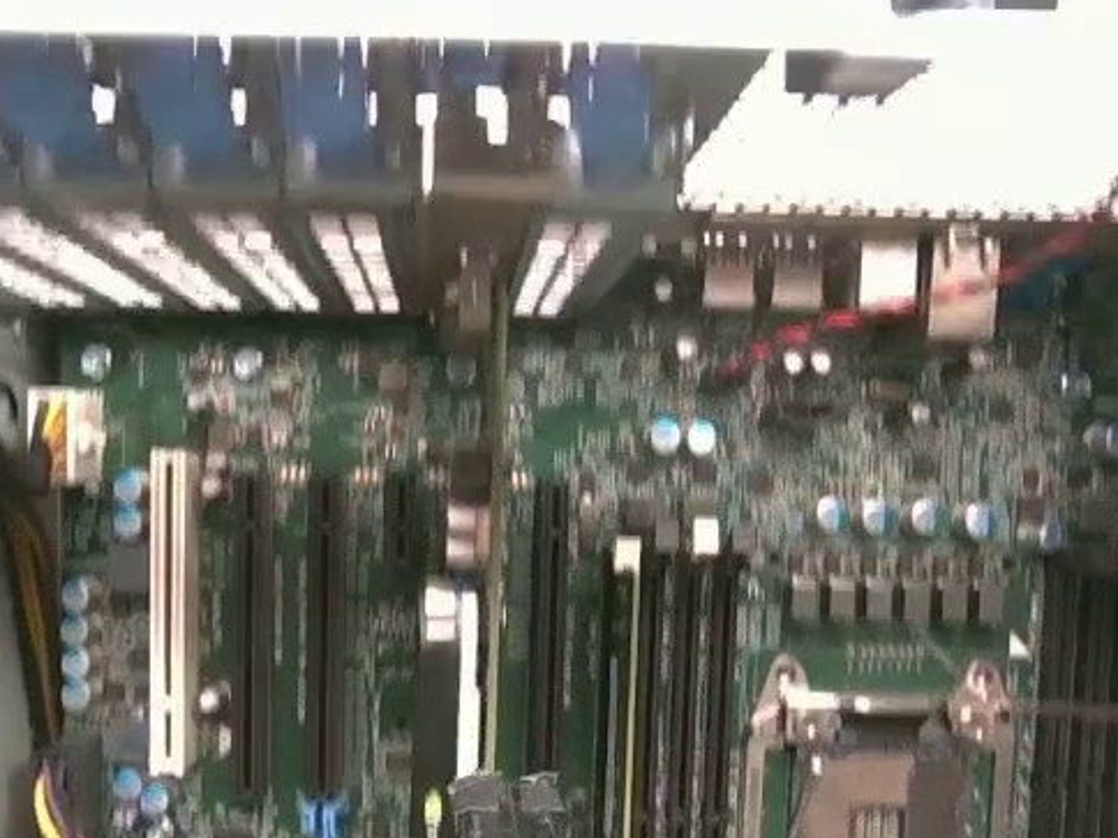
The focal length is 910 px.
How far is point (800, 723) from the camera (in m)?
0.249
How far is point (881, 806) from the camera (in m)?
0.254
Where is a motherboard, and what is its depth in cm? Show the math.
Pixel: (698, 564)
Opposite edges: (66, 664), (1063, 617)
Span in the image = √((1063 − 66)² + (664 − 617)²) = 998 px
Real span ≈ 27.6 cm
Distance = focal length × real span / span in the image = 910 × 27.6 / 998 = 25.2 cm
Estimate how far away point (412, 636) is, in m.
0.252
